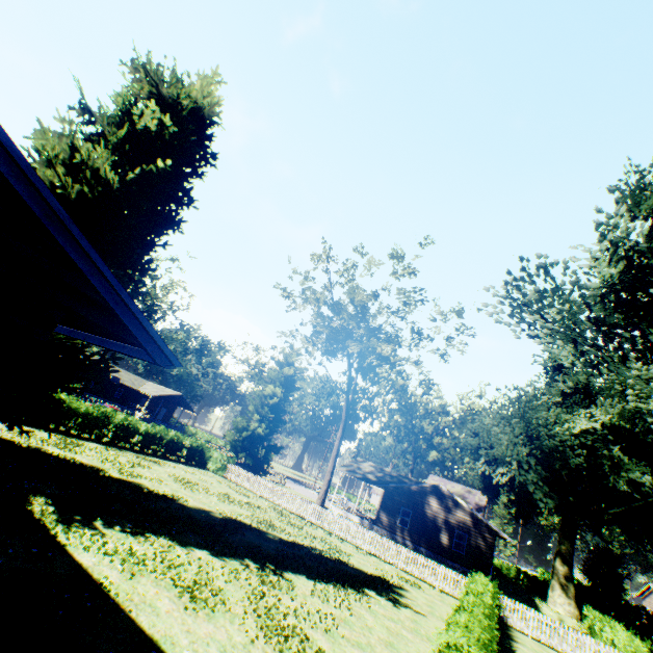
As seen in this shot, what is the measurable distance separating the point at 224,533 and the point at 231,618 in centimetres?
684

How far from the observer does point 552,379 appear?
36.6 metres

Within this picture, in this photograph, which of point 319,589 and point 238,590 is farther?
point 319,589

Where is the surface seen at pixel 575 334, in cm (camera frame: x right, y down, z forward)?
(839, 28, 1112)

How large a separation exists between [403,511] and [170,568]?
3766 cm

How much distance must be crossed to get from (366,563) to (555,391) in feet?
92.3

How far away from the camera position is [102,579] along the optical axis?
7604mm

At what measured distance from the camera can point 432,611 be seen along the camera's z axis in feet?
51.1

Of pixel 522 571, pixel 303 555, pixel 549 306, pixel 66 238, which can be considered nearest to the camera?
pixel 66 238

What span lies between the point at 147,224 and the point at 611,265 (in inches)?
785

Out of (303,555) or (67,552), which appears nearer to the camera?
(67,552)

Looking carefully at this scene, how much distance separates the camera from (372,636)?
10355mm

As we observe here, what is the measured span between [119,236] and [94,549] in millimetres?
11808

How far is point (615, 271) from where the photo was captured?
39.2 ft

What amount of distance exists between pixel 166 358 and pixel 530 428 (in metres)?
32.8

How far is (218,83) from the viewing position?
55.5ft

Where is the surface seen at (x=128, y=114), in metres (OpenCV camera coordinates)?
(-8.92, -9.53, 15.15)

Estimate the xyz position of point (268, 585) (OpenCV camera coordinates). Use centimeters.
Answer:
(-187, 847, 1079)

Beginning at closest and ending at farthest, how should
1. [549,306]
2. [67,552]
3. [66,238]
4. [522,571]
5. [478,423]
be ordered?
[66,238] < [67,552] < [549,306] < [478,423] < [522,571]

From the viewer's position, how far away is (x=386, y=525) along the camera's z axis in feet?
104

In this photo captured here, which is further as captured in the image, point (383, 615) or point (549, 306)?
point (549, 306)

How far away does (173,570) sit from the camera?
9387mm

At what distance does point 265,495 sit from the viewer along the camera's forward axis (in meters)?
28.2
